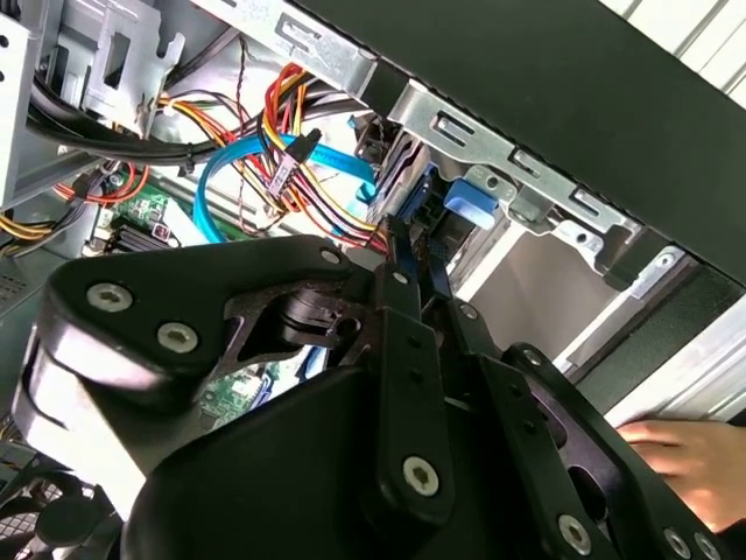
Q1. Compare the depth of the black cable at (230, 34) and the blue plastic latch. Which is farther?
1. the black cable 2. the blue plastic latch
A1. 1

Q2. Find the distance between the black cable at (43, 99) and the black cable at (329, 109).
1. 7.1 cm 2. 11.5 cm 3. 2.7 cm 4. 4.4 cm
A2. 2

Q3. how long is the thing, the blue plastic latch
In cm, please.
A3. 1.6 cm

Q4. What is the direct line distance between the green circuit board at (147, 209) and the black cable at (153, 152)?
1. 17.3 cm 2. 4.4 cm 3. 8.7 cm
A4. 3

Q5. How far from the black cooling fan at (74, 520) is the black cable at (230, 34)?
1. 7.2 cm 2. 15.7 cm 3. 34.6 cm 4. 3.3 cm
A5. 3

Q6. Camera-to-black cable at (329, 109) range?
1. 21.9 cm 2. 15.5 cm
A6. 1

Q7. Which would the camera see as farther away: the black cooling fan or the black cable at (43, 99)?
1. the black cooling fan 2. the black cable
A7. 1

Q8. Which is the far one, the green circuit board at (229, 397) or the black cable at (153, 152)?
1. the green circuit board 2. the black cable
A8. 1

